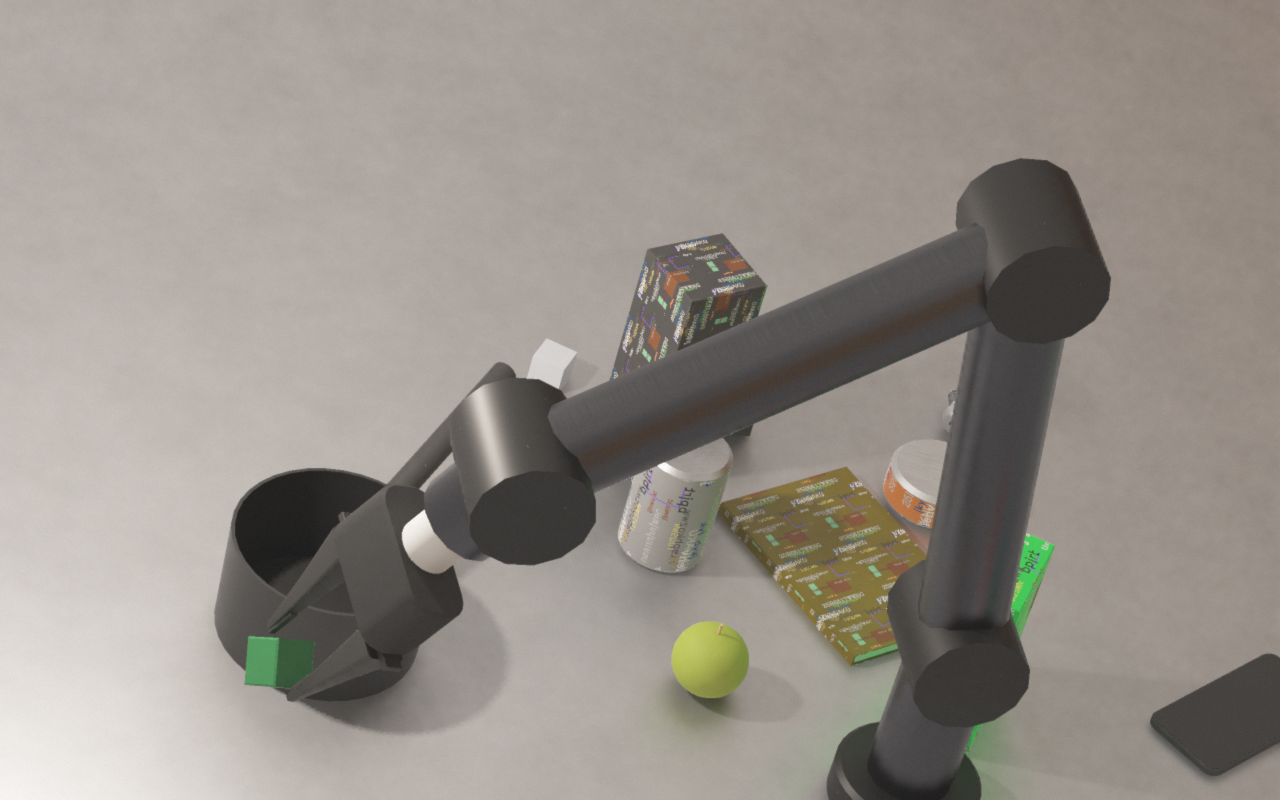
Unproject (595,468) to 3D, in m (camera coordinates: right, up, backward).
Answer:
(-0.031, -0.048, -3.362)

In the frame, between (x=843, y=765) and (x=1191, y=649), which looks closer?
(x=843, y=765)

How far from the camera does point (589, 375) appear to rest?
410.7 centimetres

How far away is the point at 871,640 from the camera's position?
3.91m

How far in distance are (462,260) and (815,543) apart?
1.436 ft

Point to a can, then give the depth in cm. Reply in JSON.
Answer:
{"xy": [675, 509], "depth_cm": 388.4}

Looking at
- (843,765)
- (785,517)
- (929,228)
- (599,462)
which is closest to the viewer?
(599,462)

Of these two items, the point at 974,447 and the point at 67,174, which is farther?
the point at 67,174

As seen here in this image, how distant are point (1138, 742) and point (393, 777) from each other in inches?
25.21

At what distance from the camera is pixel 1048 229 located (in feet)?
11.04

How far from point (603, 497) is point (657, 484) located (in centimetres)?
12.1

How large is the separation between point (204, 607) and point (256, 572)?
0.198ft

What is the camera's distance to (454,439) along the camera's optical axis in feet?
11.14

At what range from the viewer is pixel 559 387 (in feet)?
13.36

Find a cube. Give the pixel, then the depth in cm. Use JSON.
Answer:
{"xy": [552, 364], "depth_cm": 405.9}

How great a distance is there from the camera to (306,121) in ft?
14.08

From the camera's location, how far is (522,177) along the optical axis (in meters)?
4.30

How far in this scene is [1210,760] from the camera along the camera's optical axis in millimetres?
3896

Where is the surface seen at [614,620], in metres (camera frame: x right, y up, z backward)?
(-0.021, -0.179, -3.875)
